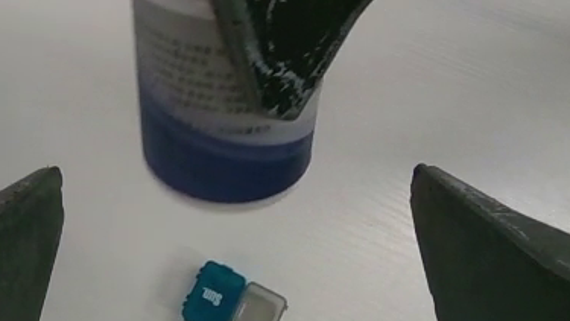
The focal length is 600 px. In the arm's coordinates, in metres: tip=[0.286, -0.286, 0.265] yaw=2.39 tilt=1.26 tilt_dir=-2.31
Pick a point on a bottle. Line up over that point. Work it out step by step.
Bottle: pixel (209, 122)
Where the gripper would land: (237, 184)
Offset right in the image ≈ -0.005 m
Offset up in the image ≈ 0.011 m
Image right, in the arm's axes = (cos(yaw), sin(yaw)) = (cos(2.39), sin(2.39)) = (-0.731, 0.683)
Image up, in the arm's axes = (-sin(yaw), cos(yaw)) = (-0.683, -0.731)
Move = offset right · image right + offset up · image up = -0.005 · (-0.731, 0.683) + 0.011 · (-0.683, -0.731) = (-0.004, -0.011) m
New position = tip + move = (0.286, -0.286) + (-0.004, -0.011) = (0.282, -0.297) m
Distance to move = √((-0.004)² + (-0.011)²) = 0.012 m
Lined up before moving (within 0.02 m)? 0.012 < 0.02, so yes
